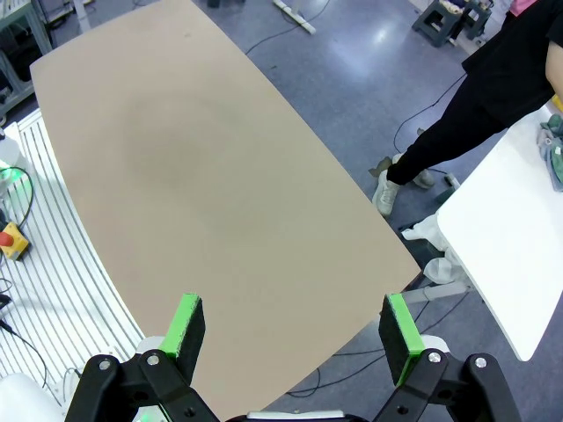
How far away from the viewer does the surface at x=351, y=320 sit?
The surface at x=351, y=320 lies at roughly 66.4 cm from the camera.
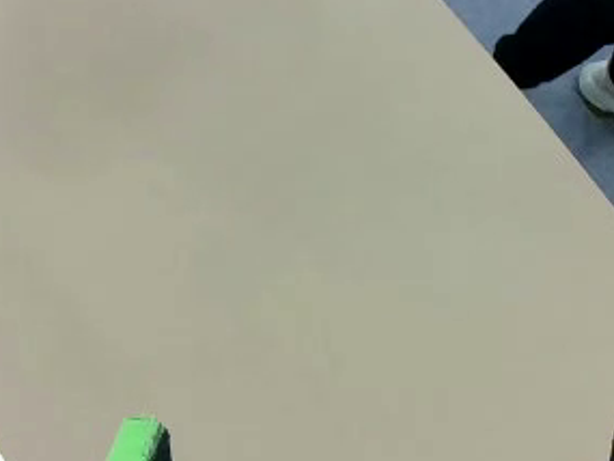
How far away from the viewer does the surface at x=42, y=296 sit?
The surface at x=42, y=296 lies at roughly 65.4 cm from the camera.
